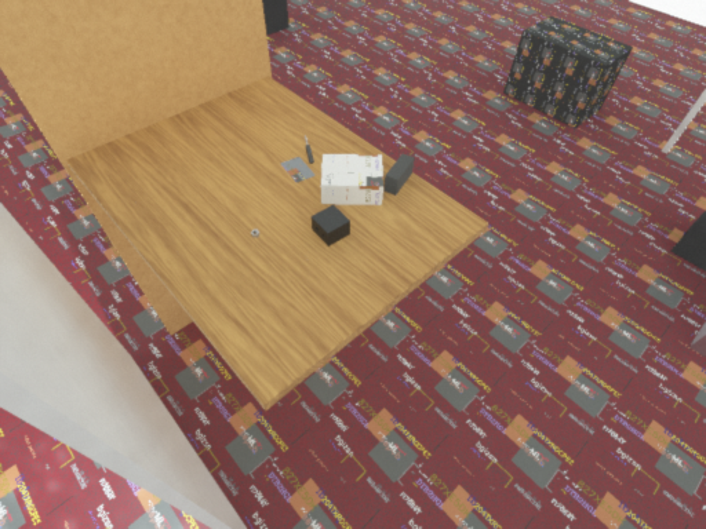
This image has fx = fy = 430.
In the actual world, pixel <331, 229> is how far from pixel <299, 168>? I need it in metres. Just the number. 0.262
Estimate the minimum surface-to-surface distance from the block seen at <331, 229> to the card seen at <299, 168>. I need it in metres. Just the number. 0.149
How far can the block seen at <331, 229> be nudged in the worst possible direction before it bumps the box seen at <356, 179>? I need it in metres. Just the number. 0.045
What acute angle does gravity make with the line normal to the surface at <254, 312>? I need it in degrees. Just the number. 0
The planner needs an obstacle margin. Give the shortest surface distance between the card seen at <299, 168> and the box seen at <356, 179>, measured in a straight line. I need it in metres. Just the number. 0.020
